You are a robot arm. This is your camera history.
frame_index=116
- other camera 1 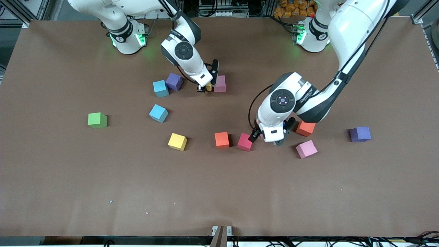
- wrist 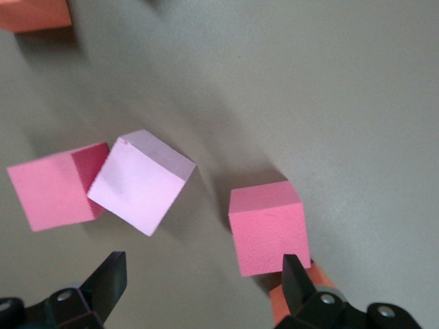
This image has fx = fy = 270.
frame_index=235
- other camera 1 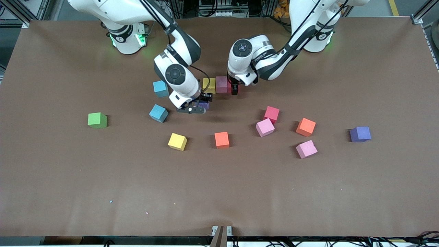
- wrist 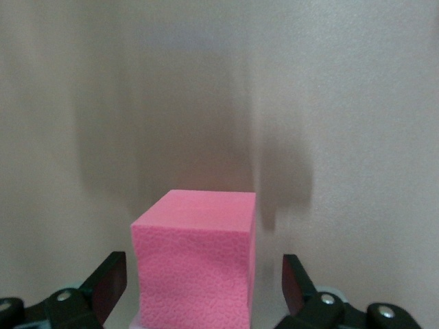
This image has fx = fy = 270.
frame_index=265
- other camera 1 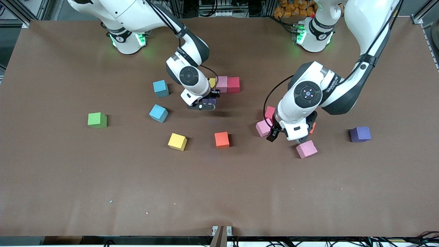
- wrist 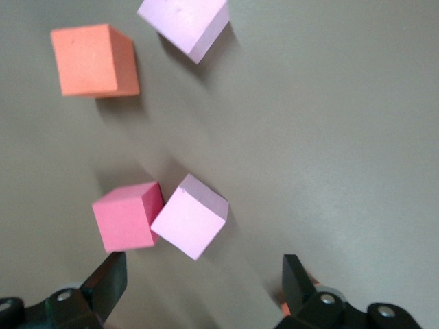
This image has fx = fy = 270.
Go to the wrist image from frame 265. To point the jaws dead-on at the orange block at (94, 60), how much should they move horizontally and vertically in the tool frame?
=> 11.5 cm to the left; 15.8 cm up
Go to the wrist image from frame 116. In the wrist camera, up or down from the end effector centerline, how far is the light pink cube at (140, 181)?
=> 4.6 cm up
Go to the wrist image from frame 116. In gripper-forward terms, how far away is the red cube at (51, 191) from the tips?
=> 5.9 cm
